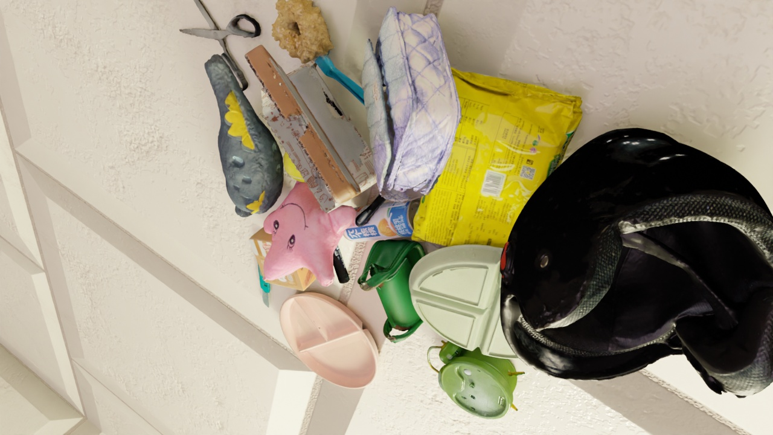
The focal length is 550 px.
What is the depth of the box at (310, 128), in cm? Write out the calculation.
Opposite edges: (259, 45), (357, 197)
True span ≈ 21.7 cm
Apparent span = √((357 − 259)² + (197 − 45)²) = 181 px
Distance from the camera = focal length × true span / apparent span = 550 × 21.7 / 181 = 65.9 cm
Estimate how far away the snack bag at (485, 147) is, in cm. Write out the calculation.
Opposite edges: (519, 82), (477, 244)
True span ≈ 19.8 cm
Apparent span = √((519 − 477)² + (244 − 82)²) = 167 px
Distance from the camera = focal length × true span / apparent span = 550 × 19.8 / 167 = 65.2 cm
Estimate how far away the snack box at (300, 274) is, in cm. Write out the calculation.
Opposite edges: (250, 237), (306, 289)
True span ≈ 13.2 cm
Apparent span = √((306 − 250)² + (289 − 237)²) = 76 px
Distance from the camera = focal length × true span / apparent span = 550 × 13.2 / 76 = 95.5 cm
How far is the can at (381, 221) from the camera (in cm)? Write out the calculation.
Opposite edges: (345, 231), (413, 228)
True span ≈ 10.0 cm
Apparent span = √((413 − 345)² + (231 − 228)²) = 68 px
Distance from the camera = focal length × true span / apparent span = 550 × 10.0 / 68 = 80.9 cm
